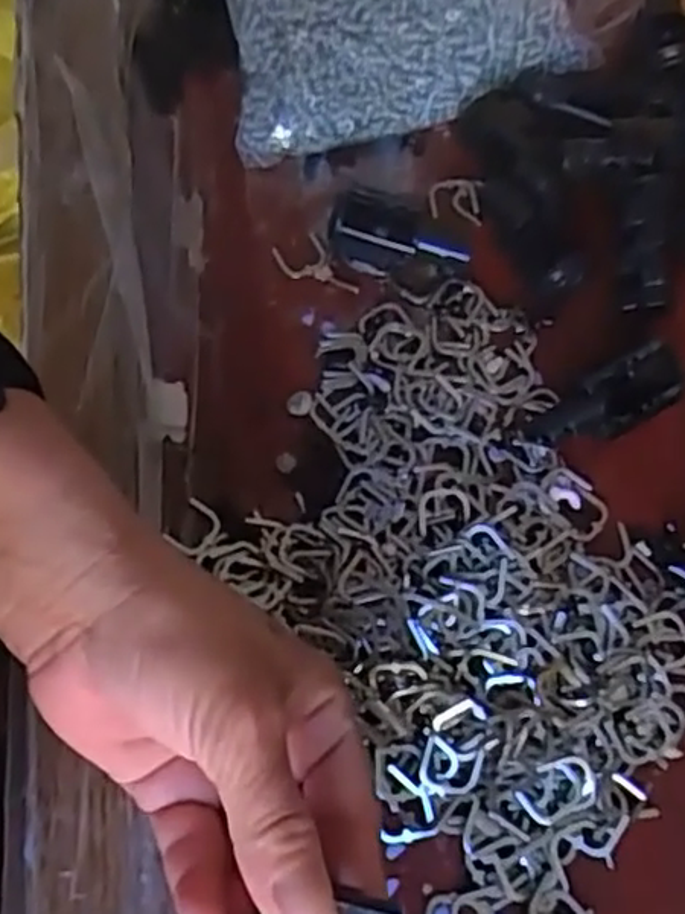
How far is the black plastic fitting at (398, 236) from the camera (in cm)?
35.0
